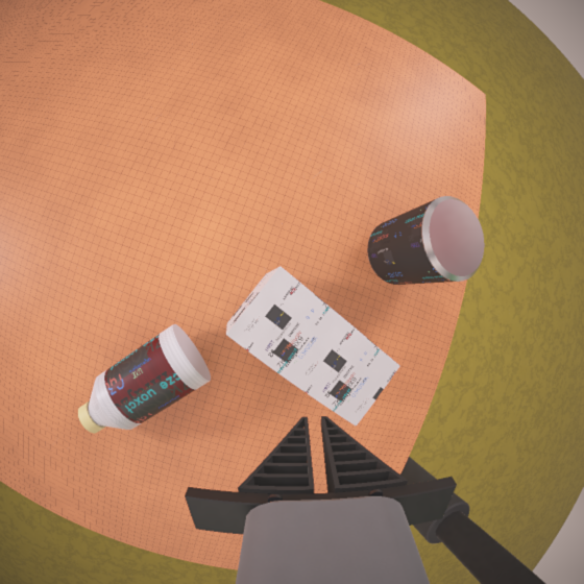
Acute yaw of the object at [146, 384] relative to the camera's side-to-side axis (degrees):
32 deg
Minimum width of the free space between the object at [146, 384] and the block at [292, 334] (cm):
4.0 centimetres
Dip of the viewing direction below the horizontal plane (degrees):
78 deg
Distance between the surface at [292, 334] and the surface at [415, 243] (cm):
12.3 centimetres
